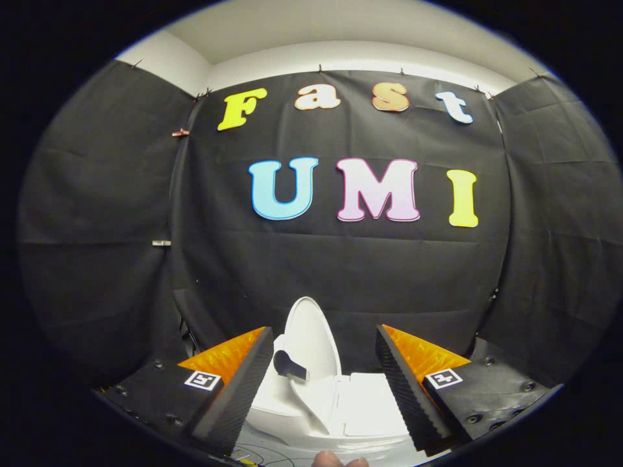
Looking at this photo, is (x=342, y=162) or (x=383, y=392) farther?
(x=342, y=162)

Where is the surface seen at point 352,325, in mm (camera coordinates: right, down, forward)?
(178, 469, 854)

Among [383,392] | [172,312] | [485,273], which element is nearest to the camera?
[383,392]

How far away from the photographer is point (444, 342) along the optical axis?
0.786 m

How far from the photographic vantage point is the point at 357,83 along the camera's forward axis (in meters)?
0.882

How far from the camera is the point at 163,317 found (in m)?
0.811

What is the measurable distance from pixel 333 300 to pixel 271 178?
0.676 metres

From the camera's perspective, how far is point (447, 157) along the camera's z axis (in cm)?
80.1

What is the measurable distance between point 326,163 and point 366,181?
0.648 ft

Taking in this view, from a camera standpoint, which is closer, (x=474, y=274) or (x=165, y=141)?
(x=474, y=274)

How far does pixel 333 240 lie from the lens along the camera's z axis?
34.30 inches

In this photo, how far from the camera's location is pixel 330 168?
2.892ft

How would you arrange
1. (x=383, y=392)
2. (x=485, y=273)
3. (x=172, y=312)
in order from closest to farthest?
(x=383, y=392) → (x=485, y=273) → (x=172, y=312)

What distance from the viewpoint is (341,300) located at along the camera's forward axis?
0.863 m

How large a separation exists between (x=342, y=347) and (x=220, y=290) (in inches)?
26.26

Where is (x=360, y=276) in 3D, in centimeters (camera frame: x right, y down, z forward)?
(20.3, 20.6, 85.2)

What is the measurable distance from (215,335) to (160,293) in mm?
383

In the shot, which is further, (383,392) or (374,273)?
(374,273)

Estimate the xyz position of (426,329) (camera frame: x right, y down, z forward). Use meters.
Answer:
(0.538, 0.522, 0.801)

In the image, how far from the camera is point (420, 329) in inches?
31.70

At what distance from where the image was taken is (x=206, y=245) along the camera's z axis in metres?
0.956

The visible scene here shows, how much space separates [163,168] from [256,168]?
570 mm

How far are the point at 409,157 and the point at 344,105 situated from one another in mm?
450
